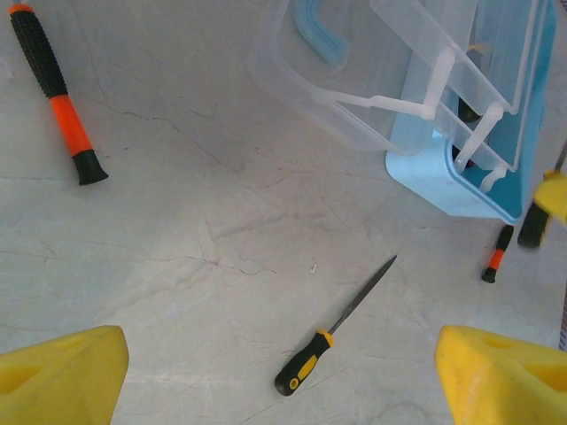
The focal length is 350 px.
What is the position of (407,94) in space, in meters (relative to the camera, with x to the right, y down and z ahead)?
(0.131, -0.122, 0.353)

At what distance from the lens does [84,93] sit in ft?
0.654

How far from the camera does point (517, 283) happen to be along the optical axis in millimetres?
513

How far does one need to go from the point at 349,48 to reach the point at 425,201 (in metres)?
0.181

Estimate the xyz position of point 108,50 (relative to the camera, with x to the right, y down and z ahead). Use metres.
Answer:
(-0.102, -0.098, 0.206)

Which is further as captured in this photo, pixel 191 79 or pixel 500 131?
pixel 500 131

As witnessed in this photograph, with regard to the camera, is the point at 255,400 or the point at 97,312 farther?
the point at 255,400

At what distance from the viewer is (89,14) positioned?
200 mm

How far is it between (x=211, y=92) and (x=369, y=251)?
0.665ft

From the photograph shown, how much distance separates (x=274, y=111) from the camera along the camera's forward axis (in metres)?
0.271

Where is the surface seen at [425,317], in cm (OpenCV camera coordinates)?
(16.4, 11.6, 38.5)

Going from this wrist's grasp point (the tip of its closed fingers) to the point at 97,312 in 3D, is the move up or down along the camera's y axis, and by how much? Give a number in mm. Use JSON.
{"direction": "down", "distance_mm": 24}

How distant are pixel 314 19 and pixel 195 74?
0.400 feet

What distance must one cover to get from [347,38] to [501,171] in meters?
0.175

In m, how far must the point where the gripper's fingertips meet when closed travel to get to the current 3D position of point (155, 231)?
0.154

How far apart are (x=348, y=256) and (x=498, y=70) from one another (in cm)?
18.3

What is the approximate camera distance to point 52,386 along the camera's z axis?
6.4cm

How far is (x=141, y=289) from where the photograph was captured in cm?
21.8

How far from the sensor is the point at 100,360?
0.265ft

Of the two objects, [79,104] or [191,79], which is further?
[191,79]

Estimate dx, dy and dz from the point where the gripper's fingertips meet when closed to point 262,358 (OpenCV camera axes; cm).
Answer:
(-1.3, 7.7, 17.6)

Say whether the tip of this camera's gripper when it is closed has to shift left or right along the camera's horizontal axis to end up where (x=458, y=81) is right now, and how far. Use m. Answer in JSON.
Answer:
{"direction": "right", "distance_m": 0.104}

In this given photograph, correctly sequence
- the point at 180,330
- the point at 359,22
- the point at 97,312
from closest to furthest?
the point at 97,312
the point at 180,330
the point at 359,22

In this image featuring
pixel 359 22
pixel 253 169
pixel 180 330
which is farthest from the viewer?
pixel 359 22

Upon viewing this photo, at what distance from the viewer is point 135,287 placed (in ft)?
0.710

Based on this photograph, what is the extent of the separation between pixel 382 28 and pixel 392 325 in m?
0.297

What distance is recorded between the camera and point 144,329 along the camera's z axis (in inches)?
8.65
